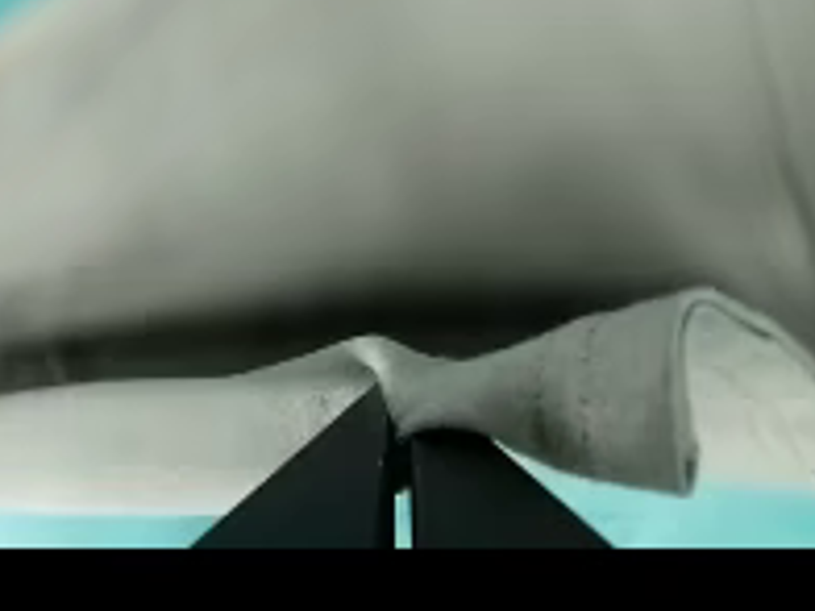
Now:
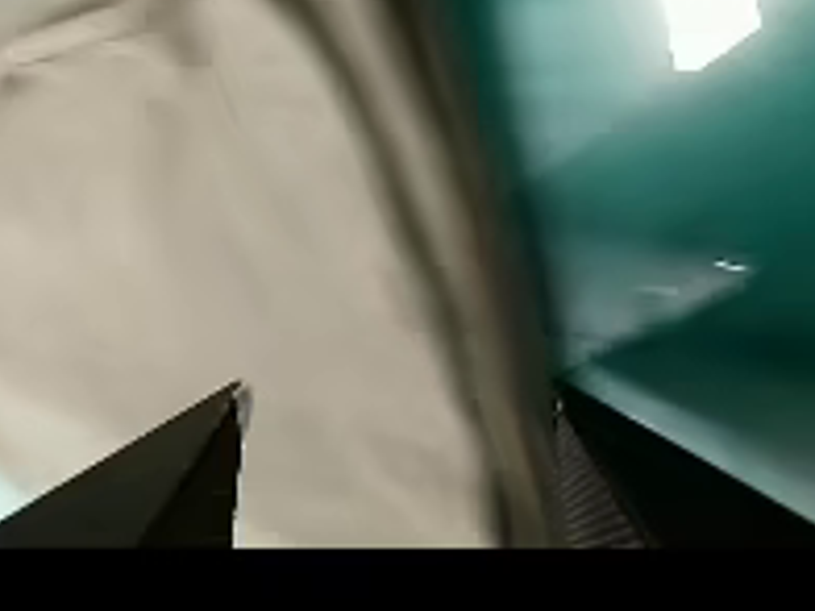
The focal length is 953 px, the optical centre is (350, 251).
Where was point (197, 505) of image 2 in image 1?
on the gripper
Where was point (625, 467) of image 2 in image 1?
on the gripper
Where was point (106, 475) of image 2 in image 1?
on the gripper
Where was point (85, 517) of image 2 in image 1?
on the gripper
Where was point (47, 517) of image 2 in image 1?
on the gripper
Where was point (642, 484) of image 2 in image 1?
on the gripper
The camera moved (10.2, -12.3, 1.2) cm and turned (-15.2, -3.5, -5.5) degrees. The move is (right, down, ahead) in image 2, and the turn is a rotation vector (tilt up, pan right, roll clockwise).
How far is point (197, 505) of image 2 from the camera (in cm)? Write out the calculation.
Same point in image 1: it moves with the camera, so can't triangulate
Depth ≈ 13.8 cm
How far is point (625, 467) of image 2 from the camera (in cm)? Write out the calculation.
Same point in image 1: it moves with the camera, so can't triangulate
Depth ≈ 12.9 cm
